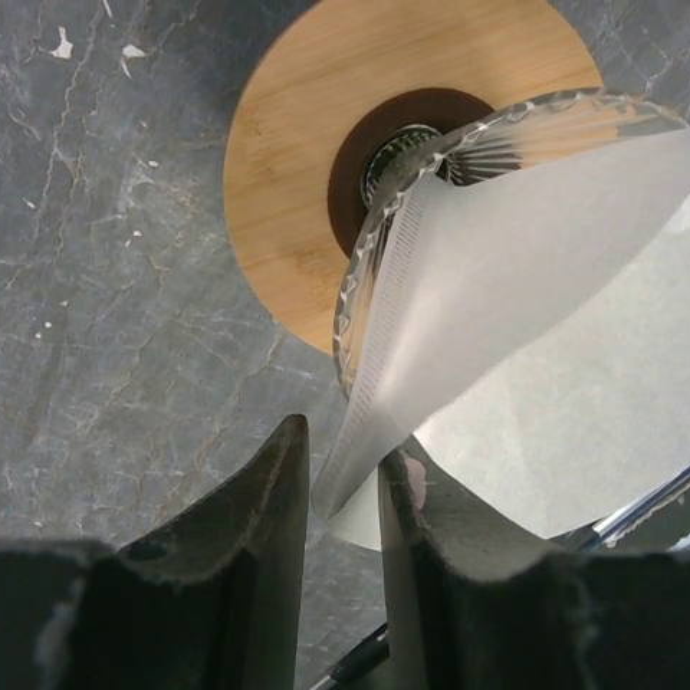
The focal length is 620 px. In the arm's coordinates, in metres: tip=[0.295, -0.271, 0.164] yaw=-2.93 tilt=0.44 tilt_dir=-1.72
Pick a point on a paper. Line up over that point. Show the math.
Paper: pixel (680, 252)
Spot straight below the gripper: (313, 327)
Error right in the picture ≈ 0.077 m
Error up in the picture ≈ 0.041 m
Picture right, in the arm's axes = (cos(yaw), sin(yaw)) = (cos(-2.93), sin(-2.93)) = (-0.978, -0.210)
Picture up, in the arm's axes = (-sin(yaw), cos(yaw)) = (0.210, -0.978)
Move = error right × picture right + error up × picture up = 0.077 × (-0.978, -0.210) + 0.041 × (0.210, -0.978) = (-0.067, -0.056) m
Goal = tip + move = (0.295, -0.271) + (-0.067, -0.056) = (0.228, -0.327) m
Length of the move = √((-0.067)² + (-0.056)²) = 0.087 m
Lined up before the move (within 0.02 m)? 0.087 ≥ 0.02, so no
